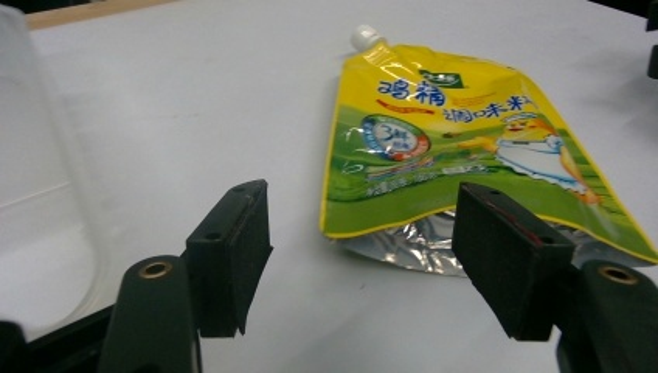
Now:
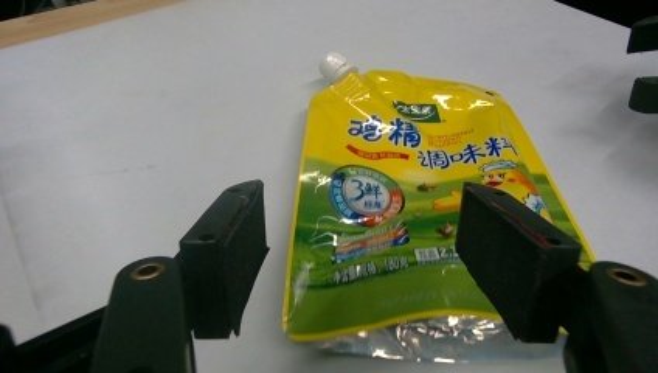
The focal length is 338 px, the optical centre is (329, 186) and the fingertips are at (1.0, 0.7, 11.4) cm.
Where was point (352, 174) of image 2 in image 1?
[382, 121]
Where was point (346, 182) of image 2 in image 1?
[377, 126]
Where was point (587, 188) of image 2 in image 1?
[607, 148]
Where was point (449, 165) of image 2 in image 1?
[472, 120]
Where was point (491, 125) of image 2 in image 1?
[512, 88]
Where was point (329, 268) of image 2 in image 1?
[362, 186]
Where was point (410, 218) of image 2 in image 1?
[436, 153]
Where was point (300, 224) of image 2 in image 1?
[335, 155]
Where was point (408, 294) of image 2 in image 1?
[438, 197]
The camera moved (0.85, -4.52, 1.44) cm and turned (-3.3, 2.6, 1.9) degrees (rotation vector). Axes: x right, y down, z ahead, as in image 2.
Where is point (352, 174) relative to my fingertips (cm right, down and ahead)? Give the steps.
Match in image 1: (382, 121)
Lens distortion: small
Without the rotation = (382, 121) rotated by (3.3, -2.6, -1.9) degrees = (364, 100)
Shift in y = 100 - 174 = -74 px
Pixels from centre = 100 - 186 = -86 px
Depth = (focal length * move down - pixels from centre * move ahead) / shift = (338 * (-4.52) - (-86) * 1.44) / (-74) = (-1527.76 - (-123.84)) / (-74) = -1403.92 / (-74) = 19.0 cm
Right of the camera = (x - centre x) * depth / focal length = (352 - 329) * 19.0 / 338 = 1.3 cm
Down from the camera = (y - centre y) * depth / focal length = (174 - 186) * 19.0 / 338 = -0.7 cm
Offset = (right, down, depth) - fingertips = (1.3, -0.7, 19.0) - (1.0, 0.7, 11.4) = (0.3, -1.4, 7.6) cm
Is that point where the fingertips would close? no
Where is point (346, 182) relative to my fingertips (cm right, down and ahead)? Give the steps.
Match in image 1: (377, 126)
Lens distortion: small
Without the rotation = (377, 126) rotated by (3.3, -2.6, -1.9) degrees = (360, 105)
Shift in y = 105 - 182 = -77 px
Pixels from centre = 105 - 186 = -81 px
Depth = (focal length * move down - pixels from centre * move ahead) / shift = (338 * (-4.52) - (-81) * 1.44) / (-77) = (-1527.76 - (-116.64)) / (-77) = -1411.12 / (-77) = 18.3 cm
Right of the camera = (x - centre x) * depth / focal length = (346 - 329) * 18.3 / 338 = 0.9 cm
Down from the camera = (y - centre y) * depth / focal length = (182 - 186) * 18.3 / 338 = -0.2 cm
Offset = (right, down, depth) - fingertips = (0.9, -0.2, 18.3) - (1.0, 0.7, 11.4) = (-0.1, -0.9, 6.9) cm
Is that point where the fingertips would close? no
